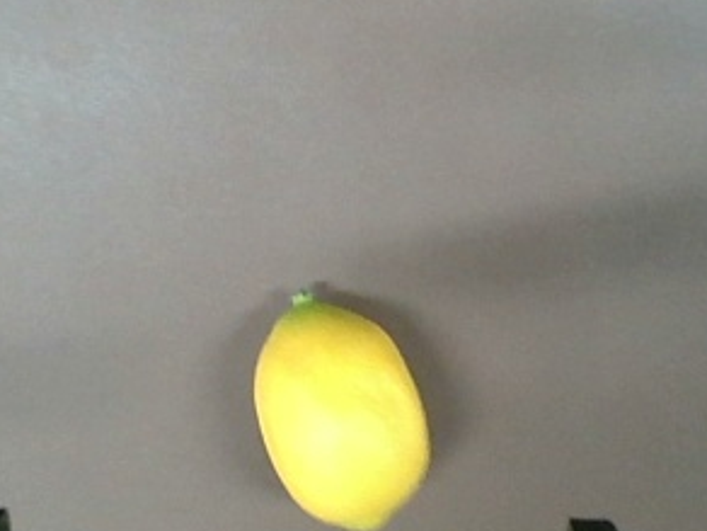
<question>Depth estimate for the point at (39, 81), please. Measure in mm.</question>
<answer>377 mm</answer>
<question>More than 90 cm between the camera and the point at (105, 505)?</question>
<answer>No</answer>
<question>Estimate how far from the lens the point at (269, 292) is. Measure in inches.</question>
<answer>15.6 in</answer>
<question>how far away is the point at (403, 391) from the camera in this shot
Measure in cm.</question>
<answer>35.9 cm</answer>
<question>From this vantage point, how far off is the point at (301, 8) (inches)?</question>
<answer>14.6 in</answer>
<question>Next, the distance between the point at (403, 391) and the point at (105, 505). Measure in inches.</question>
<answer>5.9 in</answer>
